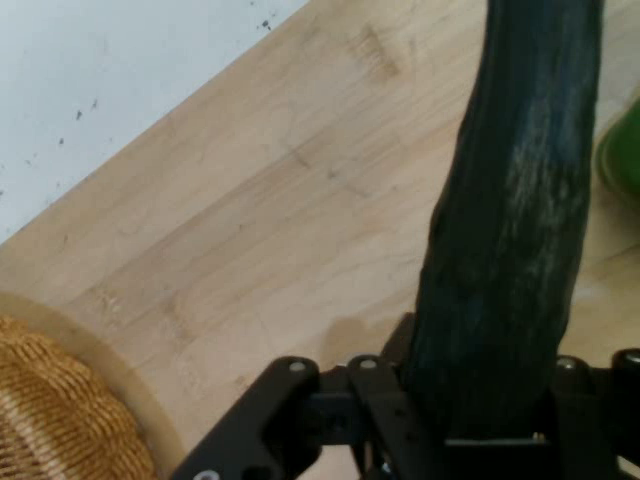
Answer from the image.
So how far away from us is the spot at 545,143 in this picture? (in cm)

Estimated at 10.5 centimetres.

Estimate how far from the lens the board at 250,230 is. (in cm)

About 26.9 centimetres.

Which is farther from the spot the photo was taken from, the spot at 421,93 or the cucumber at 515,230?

The spot at 421,93 is further.

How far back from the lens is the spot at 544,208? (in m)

About 0.108 metres.

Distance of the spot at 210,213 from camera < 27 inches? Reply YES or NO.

YES.

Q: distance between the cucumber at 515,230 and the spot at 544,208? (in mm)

Approximately 6 millimetres.

